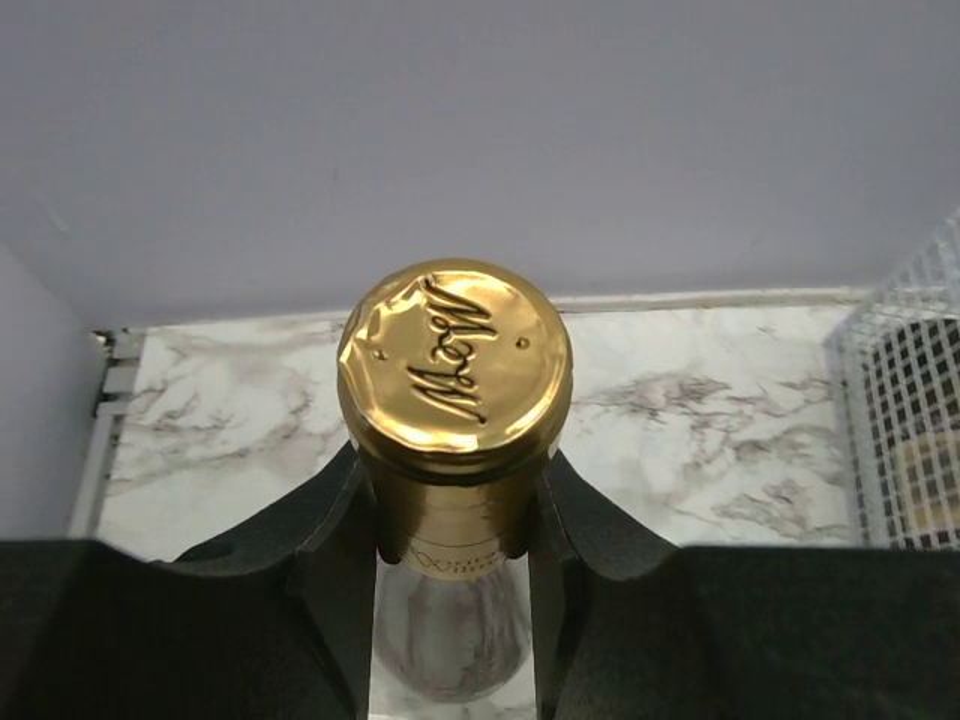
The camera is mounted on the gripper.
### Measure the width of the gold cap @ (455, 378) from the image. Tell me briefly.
Best guess: 3.3 cm.

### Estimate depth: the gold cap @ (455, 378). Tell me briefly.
Its depth is about 8.9 cm.

